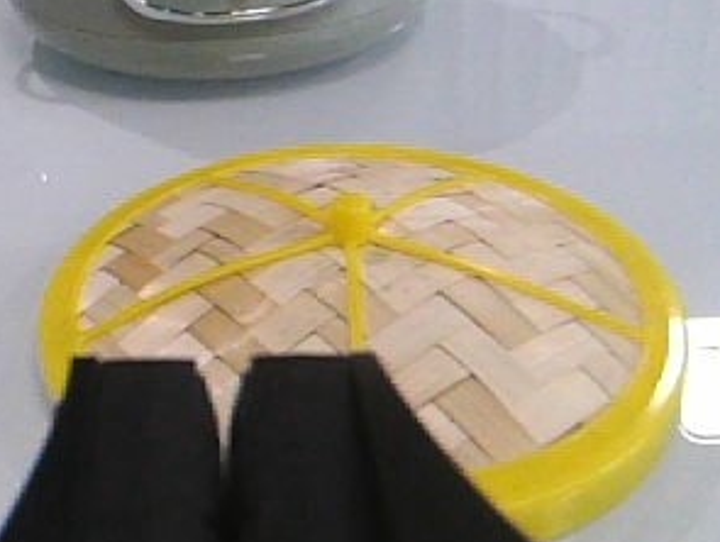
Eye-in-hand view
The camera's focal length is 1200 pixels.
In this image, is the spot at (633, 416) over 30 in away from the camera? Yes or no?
No.
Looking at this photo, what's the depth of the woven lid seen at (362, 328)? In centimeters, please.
~38 cm.
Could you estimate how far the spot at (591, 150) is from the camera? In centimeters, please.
~56 cm.
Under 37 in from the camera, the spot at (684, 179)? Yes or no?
Yes.
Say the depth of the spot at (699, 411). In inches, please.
~16 in.
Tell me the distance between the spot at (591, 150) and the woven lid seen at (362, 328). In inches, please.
~9 in.
